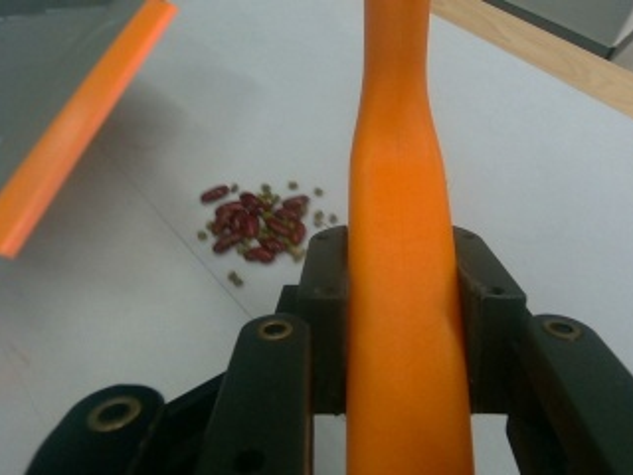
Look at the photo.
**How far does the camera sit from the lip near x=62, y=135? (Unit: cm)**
18.9 centimeters

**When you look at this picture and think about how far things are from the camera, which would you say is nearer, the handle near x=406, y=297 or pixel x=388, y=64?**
The handle near x=406, y=297

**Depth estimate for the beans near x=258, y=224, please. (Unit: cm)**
24.1 centimeters

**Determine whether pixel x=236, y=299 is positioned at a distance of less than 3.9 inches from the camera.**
No

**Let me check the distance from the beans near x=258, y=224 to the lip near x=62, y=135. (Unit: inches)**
3.8 inches

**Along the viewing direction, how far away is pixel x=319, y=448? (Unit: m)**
0.178 meters

